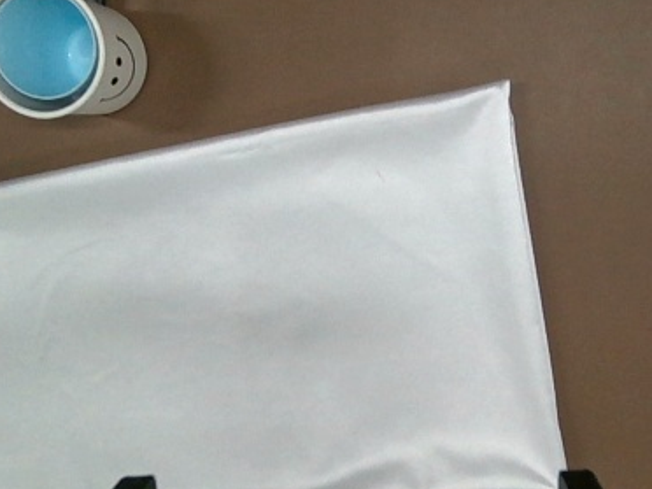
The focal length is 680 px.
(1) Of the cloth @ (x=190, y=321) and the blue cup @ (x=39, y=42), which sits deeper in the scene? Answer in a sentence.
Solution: Between the cloth @ (x=190, y=321) and the blue cup @ (x=39, y=42), the one lying at greater depth is the cloth.
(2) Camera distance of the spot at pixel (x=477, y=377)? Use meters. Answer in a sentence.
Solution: The range from the camera to the spot at pixel (x=477, y=377) is 0.564 meters.
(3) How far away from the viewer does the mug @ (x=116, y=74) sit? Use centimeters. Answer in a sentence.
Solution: The distance from the camera to the mug @ (x=116, y=74) is 52.3 centimeters.
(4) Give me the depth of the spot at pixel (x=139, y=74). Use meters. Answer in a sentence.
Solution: From the viewpoint of this photo, the spot at pixel (x=139, y=74) is 0.561 meters away.
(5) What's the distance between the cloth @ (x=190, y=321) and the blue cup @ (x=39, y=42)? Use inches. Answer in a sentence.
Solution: Going straight from the cloth @ (x=190, y=321) to the blue cup @ (x=39, y=42) covers 9.7 inches.
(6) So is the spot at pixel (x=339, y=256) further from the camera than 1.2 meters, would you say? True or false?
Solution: False
